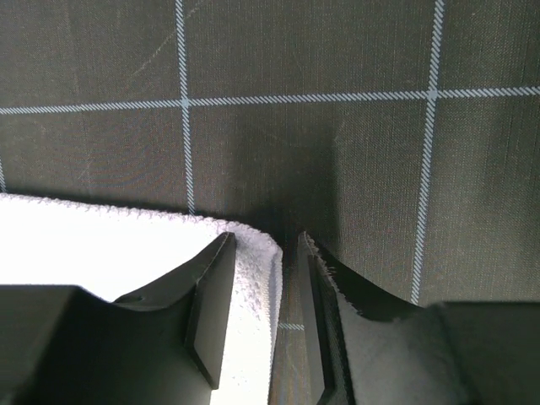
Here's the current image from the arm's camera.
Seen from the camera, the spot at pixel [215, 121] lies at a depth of 14.8cm.
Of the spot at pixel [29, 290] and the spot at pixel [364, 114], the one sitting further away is the spot at pixel [364, 114].
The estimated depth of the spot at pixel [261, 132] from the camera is 14.5cm.
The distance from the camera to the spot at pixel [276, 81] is 14.0cm.
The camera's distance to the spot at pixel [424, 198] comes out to 13.8cm.
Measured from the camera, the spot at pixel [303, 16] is 13.2cm away.
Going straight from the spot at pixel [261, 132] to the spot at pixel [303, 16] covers 4.9cm.
